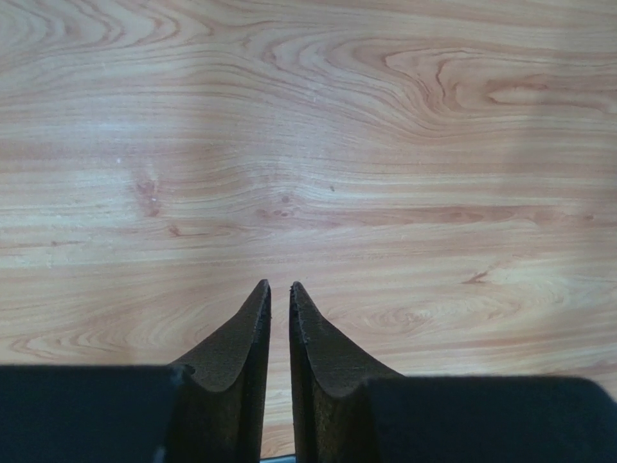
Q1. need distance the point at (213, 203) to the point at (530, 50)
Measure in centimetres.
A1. 23.8 cm

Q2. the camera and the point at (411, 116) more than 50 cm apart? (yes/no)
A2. No

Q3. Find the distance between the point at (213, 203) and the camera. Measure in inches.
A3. 10.9 in

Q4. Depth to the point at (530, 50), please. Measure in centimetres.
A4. 29.1 cm

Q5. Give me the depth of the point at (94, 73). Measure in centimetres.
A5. 22.3 cm

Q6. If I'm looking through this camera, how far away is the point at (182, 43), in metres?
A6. 0.229 m

